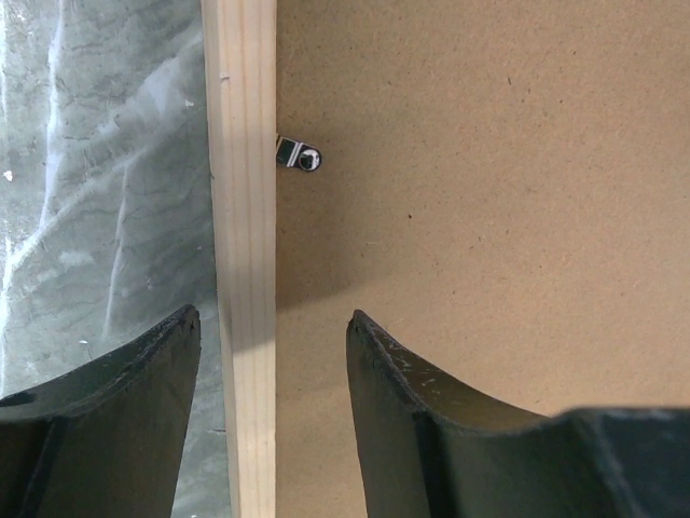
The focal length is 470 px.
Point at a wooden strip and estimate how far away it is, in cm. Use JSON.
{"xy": [240, 22], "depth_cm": 10.9}
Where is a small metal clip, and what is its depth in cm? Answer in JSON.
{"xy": [298, 155], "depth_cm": 14.3}
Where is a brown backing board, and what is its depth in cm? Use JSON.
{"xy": [516, 215], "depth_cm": 18.2}
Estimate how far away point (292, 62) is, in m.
0.130
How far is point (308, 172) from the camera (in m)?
0.147
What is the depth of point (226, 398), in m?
0.169
